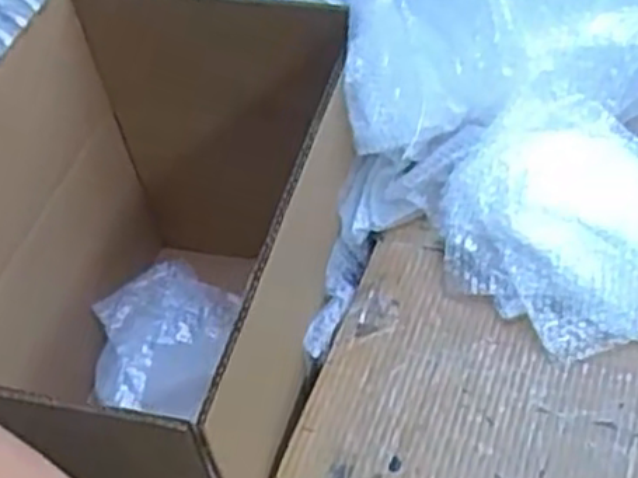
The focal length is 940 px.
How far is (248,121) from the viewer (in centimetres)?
86.5

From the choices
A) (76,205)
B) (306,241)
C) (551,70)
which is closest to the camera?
(551,70)

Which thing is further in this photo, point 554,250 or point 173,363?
point 173,363

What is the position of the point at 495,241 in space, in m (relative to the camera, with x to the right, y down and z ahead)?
(0.131, 0.002, 0.683)

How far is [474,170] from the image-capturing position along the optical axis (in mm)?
697

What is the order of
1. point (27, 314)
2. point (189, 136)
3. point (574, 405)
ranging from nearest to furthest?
point (574, 405) → point (189, 136) → point (27, 314)

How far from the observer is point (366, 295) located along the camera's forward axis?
2.345 ft

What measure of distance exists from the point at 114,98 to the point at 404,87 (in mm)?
331

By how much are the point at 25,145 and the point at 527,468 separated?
0.658m

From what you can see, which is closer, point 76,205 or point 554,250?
point 554,250

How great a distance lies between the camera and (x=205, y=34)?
0.803 meters

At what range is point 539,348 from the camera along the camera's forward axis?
0.659 m

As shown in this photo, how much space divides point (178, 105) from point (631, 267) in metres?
0.448

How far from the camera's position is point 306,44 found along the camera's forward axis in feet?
2.469

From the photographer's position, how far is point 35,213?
107.5cm

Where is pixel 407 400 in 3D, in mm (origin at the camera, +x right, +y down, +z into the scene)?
(62, 113, 650)

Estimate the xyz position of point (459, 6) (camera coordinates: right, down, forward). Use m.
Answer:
(0.110, -0.182, 0.731)

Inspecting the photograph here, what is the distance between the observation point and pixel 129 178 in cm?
99.3

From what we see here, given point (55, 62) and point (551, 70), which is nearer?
point (551, 70)

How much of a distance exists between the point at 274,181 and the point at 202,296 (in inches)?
5.28

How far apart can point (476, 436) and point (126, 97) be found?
484 millimetres

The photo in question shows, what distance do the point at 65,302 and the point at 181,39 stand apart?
0.423m

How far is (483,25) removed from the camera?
27.96 inches
